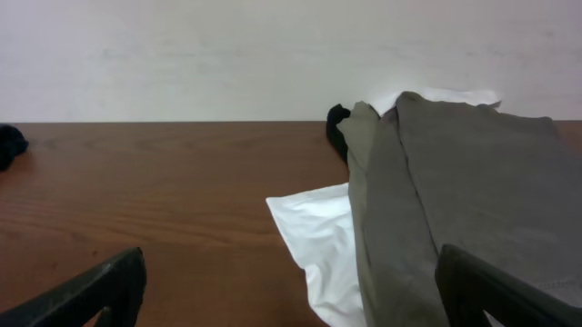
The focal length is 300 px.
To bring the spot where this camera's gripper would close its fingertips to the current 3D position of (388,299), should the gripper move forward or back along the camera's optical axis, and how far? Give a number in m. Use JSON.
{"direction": "forward", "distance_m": 0.139}

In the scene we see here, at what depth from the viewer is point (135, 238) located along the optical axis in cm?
34.5

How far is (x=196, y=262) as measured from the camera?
0.312 metres

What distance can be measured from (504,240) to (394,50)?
0.374m

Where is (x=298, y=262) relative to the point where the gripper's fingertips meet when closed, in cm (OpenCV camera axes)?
(1.1, 6.9, 20.8)

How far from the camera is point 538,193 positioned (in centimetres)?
32.6

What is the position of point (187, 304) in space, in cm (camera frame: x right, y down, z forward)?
(-9.2, 13.1, 26.9)

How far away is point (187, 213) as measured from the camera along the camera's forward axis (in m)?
0.380

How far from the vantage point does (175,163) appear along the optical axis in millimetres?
493

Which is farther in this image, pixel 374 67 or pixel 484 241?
pixel 374 67

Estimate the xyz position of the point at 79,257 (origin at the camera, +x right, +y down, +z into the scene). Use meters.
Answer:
(-0.230, 0.105, 0.322)

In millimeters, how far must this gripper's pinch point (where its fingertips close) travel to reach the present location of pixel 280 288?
204

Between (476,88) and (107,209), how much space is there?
64.6 centimetres

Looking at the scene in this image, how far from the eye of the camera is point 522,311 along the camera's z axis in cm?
6.0

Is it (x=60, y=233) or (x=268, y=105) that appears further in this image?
(x=268, y=105)

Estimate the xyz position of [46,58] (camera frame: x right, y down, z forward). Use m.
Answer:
(-0.495, -0.213, 0.599)

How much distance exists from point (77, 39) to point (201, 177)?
1.323 ft

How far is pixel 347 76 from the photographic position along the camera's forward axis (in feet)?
1.836

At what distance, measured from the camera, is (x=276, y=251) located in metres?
0.319

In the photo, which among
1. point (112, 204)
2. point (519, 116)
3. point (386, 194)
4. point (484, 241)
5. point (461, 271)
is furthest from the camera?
point (519, 116)

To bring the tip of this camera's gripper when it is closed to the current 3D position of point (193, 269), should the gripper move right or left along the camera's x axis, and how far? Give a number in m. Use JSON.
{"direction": "left", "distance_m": 0.098}

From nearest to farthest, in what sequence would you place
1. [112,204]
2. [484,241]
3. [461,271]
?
1. [461,271]
2. [484,241]
3. [112,204]

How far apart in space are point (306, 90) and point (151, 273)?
419mm

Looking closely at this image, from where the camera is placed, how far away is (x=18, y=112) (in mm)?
675

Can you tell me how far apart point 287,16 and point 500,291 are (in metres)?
0.535

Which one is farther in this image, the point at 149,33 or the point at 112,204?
the point at 149,33

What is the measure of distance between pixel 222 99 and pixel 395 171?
1.258ft
